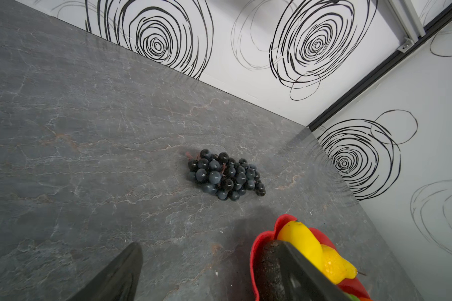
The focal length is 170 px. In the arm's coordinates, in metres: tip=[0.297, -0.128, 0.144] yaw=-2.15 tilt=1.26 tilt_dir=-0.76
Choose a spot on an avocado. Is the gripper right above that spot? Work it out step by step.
Avocado: at (267, 272)
Spot straight below the gripper: (148, 282)
Offset right in the image ≈ 0.132 m
Offset up in the image ≈ 0.011 m
Image right, in the arm's axes = (cos(yaw), sin(yaw)) = (cos(-2.15), sin(-2.15)) = (-0.547, -0.837)
Image up, in the arm's axes = (-sin(yaw), cos(yaw)) = (0.837, -0.547)
Move = offset right × image right + offset up × image up = 0.132 × (-0.547, -0.837) + 0.011 × (0.837, -0.547) = (-0.063, -0.117) m
Target = tip + move = (0.297, -0.128) + (-0.063, -0.117) = (0.234, -0.245) m
Distance to move = √((-0.063)² + (-0.117)²) = 0.133 m
Lined up (within 0.02 m)? 0.133 ≥ 0.02, so no
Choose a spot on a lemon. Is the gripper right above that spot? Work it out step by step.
Lemon: at (295, 233)
Spot straight below the gripper: (148, 282)
Offset right in the image ≈ 0.184 m
Offset up in the image ≈ 0.057 m
Image right, in the arm's axes = (cos(yaw), sin(yaw)) = (cos(-2.15), sin(-2.15)) = (-0.547, -0.837)
Image up, in the arm's axes = (-sin(yaw), cos(yaw)) = (0.837, -0.547)
Move = offset right × image right + offset up × image up = 0.184 × (-0.547, -0.837) + 0.057 × (0.837, -0.547) = (-0.053, -0.185) m
Target = tip + move = (0.297, -0.128) + (-0.053, -0.185) = (0.244, -0.313) m
Distance to move = √((-0.053)² + (-0.185)²) = 0.192 m
Lined up (within 0.02 m)? 0.192 ≥ 0.02, so no
